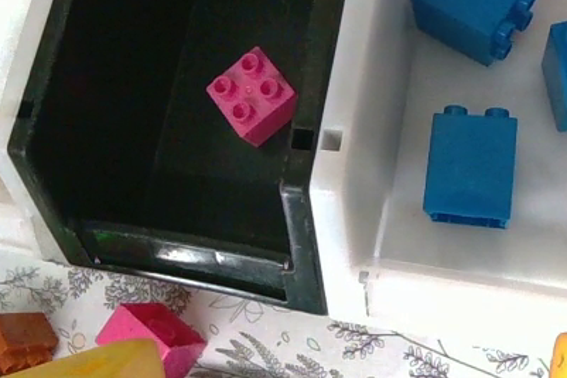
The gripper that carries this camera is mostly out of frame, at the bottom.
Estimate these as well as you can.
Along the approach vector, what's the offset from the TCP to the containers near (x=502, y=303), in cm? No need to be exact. approx. 7 centimetres
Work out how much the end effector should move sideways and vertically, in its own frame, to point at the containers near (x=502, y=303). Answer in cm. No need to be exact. 5 centimetres to the right; 5 centimetres down
